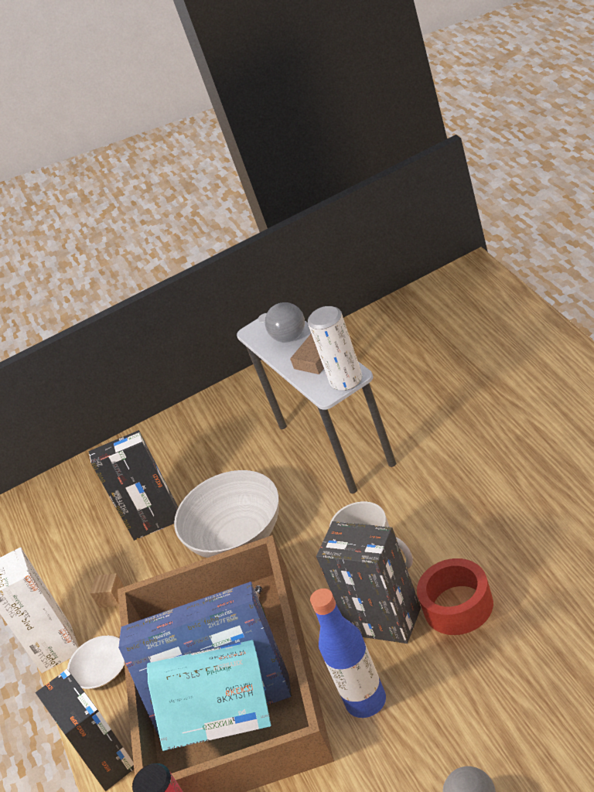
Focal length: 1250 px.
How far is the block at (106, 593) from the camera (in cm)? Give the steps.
True size ≈ 5.2 cm
Edges: (105, 575), (108, 606)
Size in pixels = √((108 - 105)² + (606 - 575)²) = 31 px
Depth = focal length × true size / size in pixels = 1250 × 5.2 / 31 = 209.7 cm
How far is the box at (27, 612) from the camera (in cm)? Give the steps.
True size ≈ 7.8 cm
Edges: (8, 625), (52, 597)
Size in pixels = √((52 - 8)² + (625 - 597)²) = 52 px
Depth = focal length × true size / size in pixels = 1250 × 7.8 / 52 = 187.5 cm
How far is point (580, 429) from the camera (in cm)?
203.9
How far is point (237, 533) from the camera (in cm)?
208.5
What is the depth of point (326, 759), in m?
1.701
